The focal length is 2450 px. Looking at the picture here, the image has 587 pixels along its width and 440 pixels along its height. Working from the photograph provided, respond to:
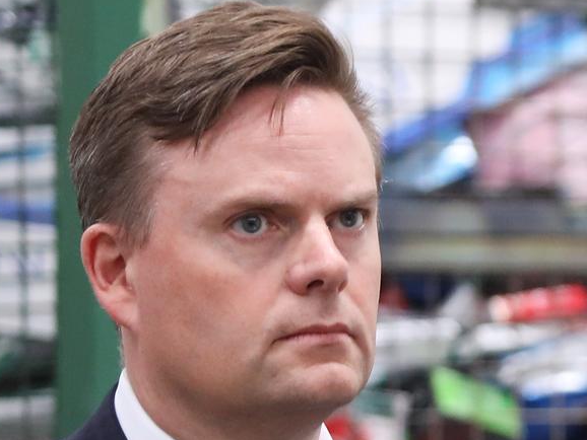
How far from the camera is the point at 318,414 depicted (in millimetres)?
2565

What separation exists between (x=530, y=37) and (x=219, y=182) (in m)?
4.48

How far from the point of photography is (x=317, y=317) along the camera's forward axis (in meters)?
2.50

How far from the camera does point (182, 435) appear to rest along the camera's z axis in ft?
8.70

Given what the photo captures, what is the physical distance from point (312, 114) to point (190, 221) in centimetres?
21

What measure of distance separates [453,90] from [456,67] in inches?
2.6

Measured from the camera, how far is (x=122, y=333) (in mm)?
2823

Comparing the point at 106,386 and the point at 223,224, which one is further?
the point at 106,386

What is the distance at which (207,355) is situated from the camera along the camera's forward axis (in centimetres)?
255

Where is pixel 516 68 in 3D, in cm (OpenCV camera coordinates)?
(63, -43, 696)

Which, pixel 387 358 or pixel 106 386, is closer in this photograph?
pixel 106 386

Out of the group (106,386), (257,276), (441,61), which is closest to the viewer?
(257,276)

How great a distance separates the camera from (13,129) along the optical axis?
505cm

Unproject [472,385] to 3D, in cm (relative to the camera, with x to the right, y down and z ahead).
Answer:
(51, 47, 690)

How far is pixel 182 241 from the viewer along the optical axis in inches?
101

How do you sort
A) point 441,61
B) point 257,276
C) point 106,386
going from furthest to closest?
point 441,61, point 106,386, point 257,276

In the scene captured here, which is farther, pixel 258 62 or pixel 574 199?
pixel 574 199

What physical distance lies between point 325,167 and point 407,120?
4236mm

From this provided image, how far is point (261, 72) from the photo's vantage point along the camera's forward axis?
2.62 m

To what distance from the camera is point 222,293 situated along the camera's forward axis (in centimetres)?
252

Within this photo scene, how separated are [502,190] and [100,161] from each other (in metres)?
4.23

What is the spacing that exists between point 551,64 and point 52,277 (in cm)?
221

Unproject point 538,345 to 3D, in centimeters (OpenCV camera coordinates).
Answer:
(70, 36, 696)
